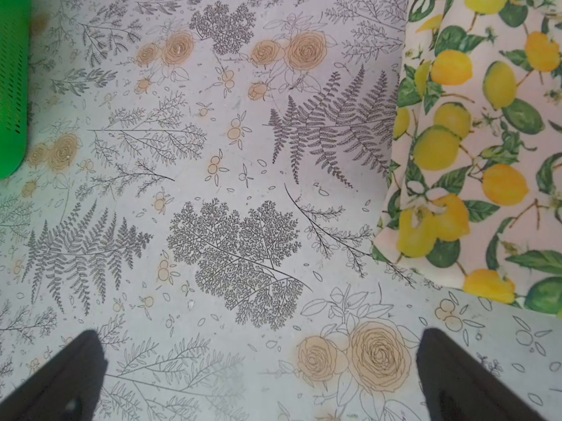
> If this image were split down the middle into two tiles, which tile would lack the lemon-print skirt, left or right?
left
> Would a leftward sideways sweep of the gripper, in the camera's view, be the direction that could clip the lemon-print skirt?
no
